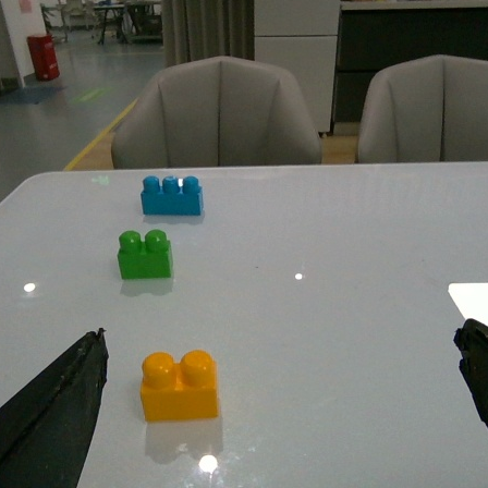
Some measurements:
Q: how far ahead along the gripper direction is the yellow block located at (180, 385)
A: 169 millimetres
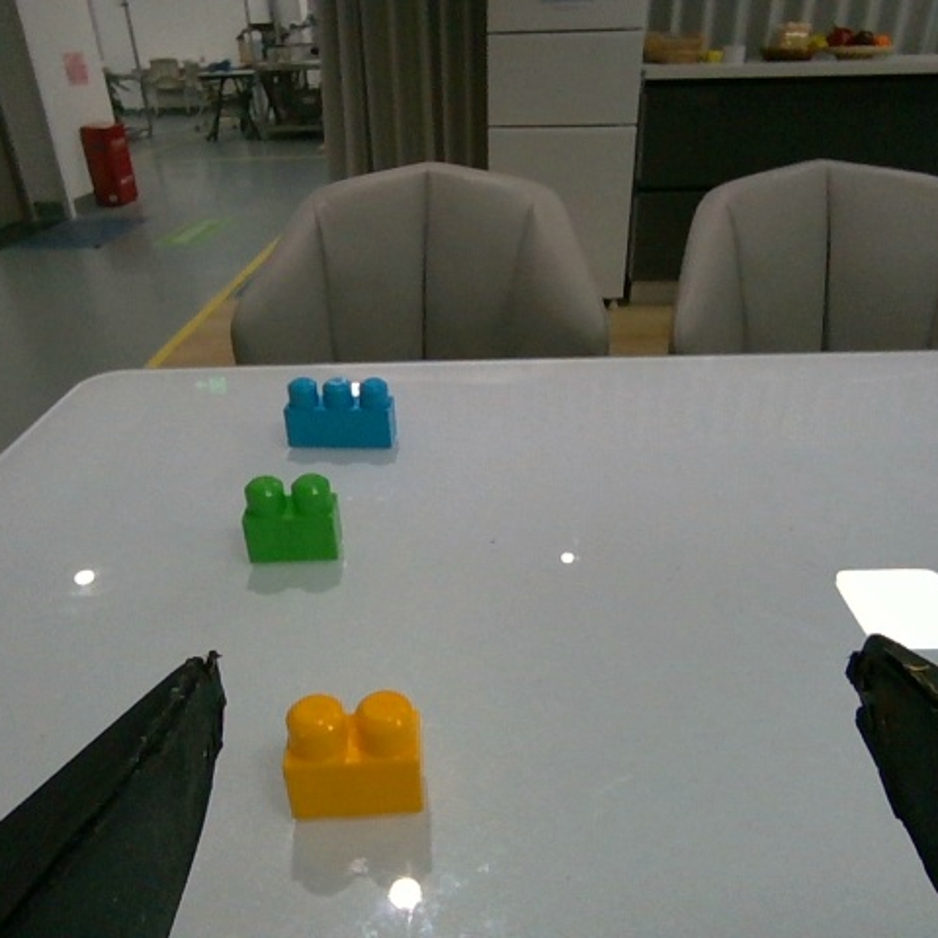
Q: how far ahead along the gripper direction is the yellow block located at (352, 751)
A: 170 millimetres
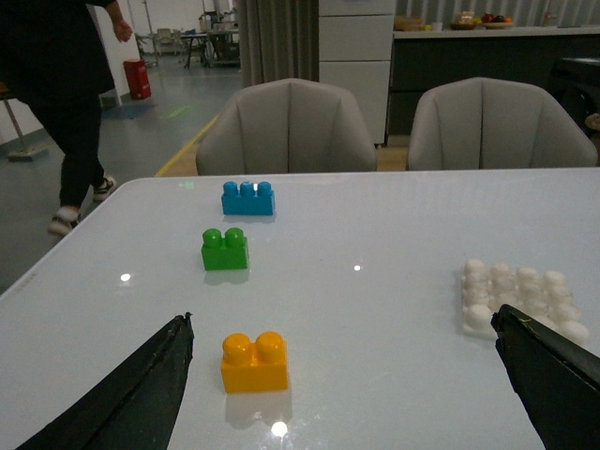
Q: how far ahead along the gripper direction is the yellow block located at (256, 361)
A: 170 millimetres
